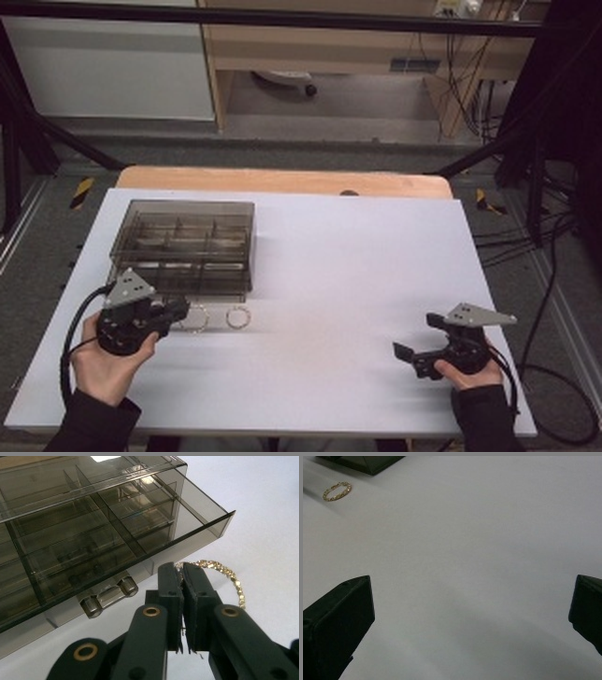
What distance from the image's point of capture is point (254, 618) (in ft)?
0.687

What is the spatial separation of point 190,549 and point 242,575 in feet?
0.388

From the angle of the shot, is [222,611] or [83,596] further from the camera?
[83,596]

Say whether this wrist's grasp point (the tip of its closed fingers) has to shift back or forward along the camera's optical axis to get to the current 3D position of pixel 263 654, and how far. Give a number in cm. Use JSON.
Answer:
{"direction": "back", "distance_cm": 6.2}

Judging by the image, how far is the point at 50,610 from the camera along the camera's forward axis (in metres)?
0.109

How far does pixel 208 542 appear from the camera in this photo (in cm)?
17.2

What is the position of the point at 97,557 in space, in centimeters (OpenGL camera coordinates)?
(-5.2, 1.1, -20.5)

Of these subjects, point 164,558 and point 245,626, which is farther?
point 164,558

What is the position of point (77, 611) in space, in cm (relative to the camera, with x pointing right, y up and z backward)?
(-4.4, -2.7, -12.7)

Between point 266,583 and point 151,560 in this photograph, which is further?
point 266,583

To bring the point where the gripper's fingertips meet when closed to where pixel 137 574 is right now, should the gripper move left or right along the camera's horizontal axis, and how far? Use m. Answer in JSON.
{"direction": "left", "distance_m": 0.023}

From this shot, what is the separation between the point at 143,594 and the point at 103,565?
0.052 metres

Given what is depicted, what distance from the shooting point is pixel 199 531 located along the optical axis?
144 millimetres

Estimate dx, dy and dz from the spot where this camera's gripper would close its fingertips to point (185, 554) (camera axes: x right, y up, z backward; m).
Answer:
(0.015, 0.018, -0.049)

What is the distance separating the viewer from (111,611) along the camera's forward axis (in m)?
0.208

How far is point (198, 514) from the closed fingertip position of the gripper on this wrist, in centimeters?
9.7

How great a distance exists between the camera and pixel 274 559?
10.15 inches

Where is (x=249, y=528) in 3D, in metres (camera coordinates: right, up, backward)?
(0.146, 0.058, -0.290)

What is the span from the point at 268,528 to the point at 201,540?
0.639ft

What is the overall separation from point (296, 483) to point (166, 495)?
0.322 m

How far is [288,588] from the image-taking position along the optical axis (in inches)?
9.15

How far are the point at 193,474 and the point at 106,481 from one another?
0.257 m

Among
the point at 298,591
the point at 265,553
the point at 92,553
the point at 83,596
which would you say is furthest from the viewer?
the point at 265,553

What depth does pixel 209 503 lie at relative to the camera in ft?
0.549

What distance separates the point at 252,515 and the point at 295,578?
4.62 inches

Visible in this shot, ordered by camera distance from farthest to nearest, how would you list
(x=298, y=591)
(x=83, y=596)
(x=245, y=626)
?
1. (x=298, y=591)
2. (x=83, y=596)
3. (x=245, y=626)

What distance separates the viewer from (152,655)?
0.175 feet
